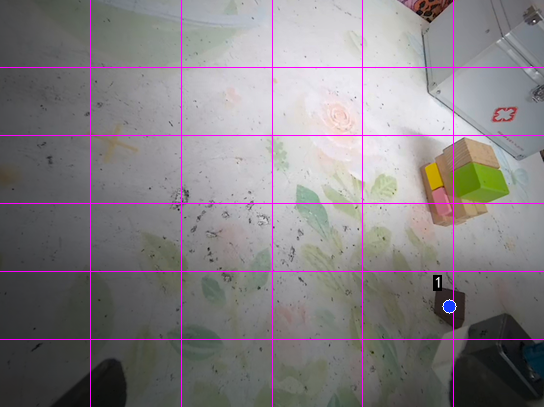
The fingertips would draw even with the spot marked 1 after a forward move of 7.8 inches.
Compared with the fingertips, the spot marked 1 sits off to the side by 6.7 inches to the right.
